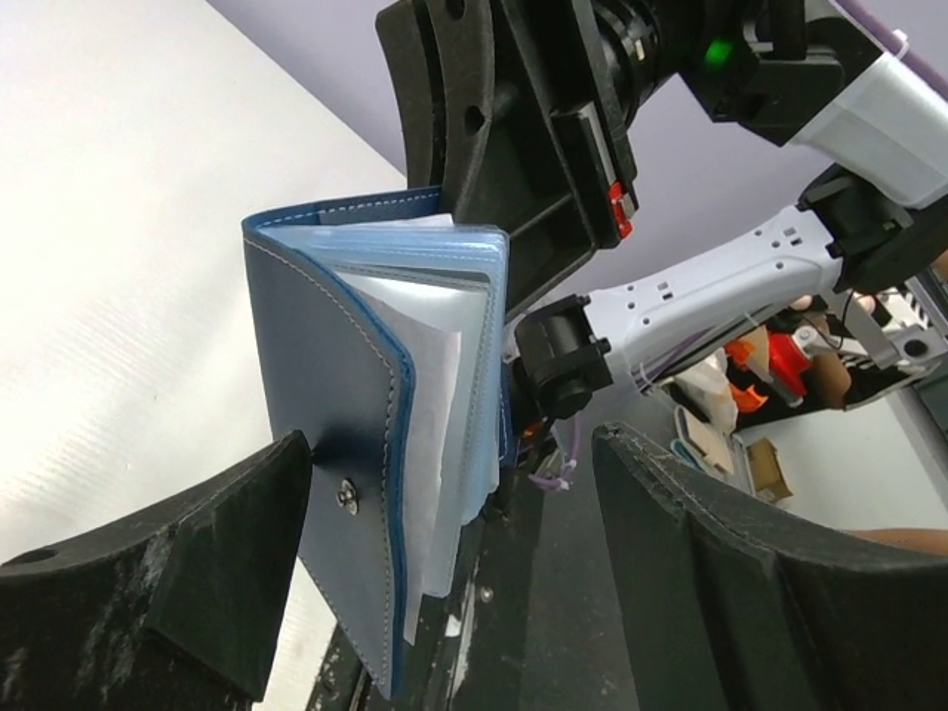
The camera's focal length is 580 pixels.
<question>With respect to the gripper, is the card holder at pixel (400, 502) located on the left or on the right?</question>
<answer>I'm going with left.</answer>
